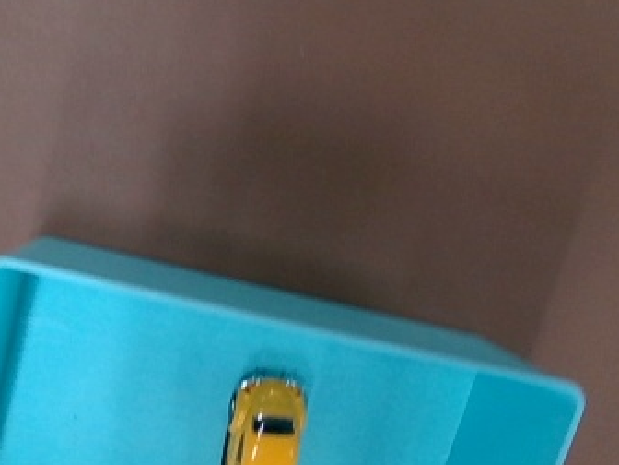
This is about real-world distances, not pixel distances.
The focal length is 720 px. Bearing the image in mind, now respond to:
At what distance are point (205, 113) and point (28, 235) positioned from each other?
12.4 centimetres

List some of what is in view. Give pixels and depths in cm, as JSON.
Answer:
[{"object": "car", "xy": [258, 456], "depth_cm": 42.3}, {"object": "bin", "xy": [94, 414], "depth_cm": 43.3}]

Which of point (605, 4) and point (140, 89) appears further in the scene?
point (605, 4)

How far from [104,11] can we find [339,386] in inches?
10.57

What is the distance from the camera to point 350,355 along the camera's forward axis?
461 mm

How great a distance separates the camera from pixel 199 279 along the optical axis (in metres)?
0.404

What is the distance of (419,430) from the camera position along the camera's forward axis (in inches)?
19.01

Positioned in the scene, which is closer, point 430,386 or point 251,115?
point 251,115

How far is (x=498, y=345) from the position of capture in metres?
0.486

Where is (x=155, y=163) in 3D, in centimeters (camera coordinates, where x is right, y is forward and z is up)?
(-9.0, 41.4, 4.0)

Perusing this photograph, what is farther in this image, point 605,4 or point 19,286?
point 605,4

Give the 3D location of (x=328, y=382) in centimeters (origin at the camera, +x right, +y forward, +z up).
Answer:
(1.2, 46.2, -9.7)

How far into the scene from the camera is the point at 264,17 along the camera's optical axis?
413mm

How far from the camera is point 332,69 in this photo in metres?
0.427

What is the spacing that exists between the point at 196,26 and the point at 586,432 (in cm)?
38.9

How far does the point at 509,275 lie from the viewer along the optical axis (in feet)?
1.572

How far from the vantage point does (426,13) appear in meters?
0.434

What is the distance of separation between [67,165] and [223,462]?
0.680 ft
